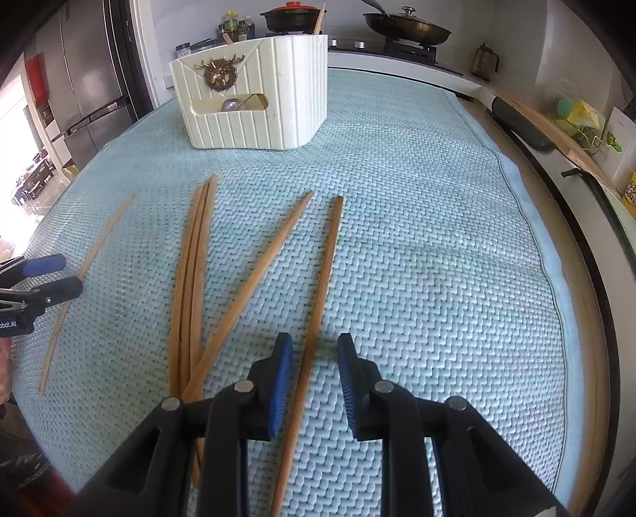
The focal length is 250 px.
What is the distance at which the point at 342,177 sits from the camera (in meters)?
0.204

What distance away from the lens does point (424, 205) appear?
0.187 m

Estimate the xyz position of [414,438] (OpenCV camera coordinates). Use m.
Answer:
(0.027, 0.045, 0.052)

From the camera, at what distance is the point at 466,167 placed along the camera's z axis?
0.747 feet

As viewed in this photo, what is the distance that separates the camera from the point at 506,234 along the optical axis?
171 mm

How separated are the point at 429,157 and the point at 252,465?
0.314 meters

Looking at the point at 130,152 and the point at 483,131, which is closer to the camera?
the point at 130,152

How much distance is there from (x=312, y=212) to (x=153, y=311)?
0.136 m

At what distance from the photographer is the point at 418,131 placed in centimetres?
25.4

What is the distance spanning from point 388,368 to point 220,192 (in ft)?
0.630

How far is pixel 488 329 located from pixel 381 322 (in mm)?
76

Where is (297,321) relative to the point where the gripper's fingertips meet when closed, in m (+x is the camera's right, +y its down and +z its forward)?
(-0.010, -0.011, 0.007)

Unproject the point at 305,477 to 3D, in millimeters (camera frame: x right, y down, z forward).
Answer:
(-4, 99, 89)

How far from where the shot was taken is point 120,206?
20.4cm

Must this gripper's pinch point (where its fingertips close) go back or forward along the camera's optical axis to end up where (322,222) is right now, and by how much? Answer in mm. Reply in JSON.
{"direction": "forward", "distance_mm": 47}

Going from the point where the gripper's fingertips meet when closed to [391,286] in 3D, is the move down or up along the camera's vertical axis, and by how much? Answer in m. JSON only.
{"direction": "up", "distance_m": 0.029}

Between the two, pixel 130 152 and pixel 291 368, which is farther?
pixel 130 152

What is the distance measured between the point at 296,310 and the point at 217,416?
3.30 inches

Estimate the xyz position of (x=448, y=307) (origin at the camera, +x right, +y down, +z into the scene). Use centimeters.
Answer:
(8.4, 2.0, 13.7)

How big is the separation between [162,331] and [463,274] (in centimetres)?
20.4

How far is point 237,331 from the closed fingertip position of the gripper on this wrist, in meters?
0.046

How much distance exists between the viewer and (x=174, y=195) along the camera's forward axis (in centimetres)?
20.2

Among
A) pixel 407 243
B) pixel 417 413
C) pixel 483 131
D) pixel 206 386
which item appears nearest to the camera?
pixel 417 413

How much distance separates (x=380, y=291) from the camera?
0.474ft

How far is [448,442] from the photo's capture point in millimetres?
52

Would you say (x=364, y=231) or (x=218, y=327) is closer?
(x=218, y=327)

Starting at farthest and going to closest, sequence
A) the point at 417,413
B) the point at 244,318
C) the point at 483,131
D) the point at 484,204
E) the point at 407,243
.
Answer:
the point at 483,131
the point at 484,204
the point at 407,243
the point at 244,318
the point at 417,413
